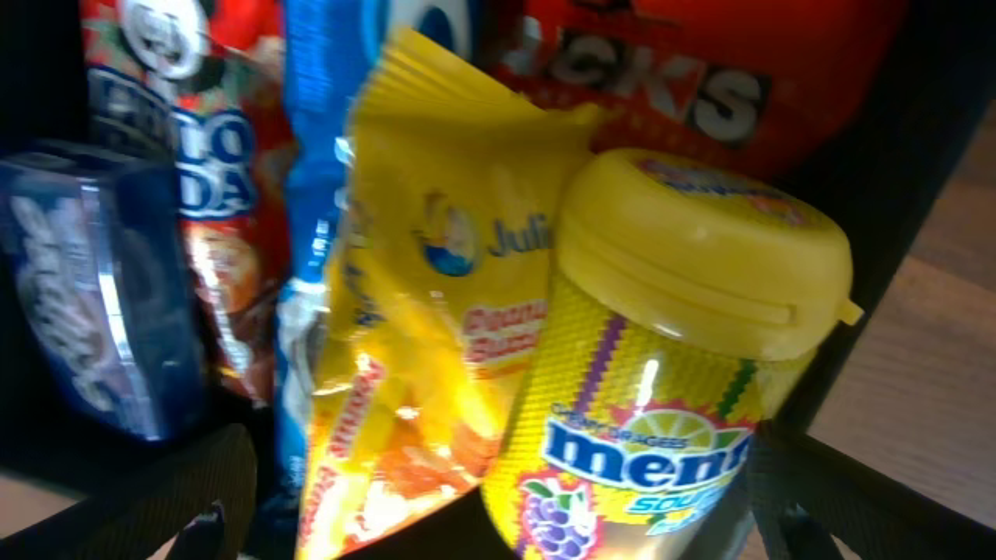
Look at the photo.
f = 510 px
- If something struck the lid on its right as seen in the photo, would the lid move toward the middle or the edge of the frame? Format: JSON
- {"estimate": "the middle"}
- If the yellow packet at (469, 156) is towed to the right on screen, is it being pulled toward the lid? Format: JSON
- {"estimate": "yes"}
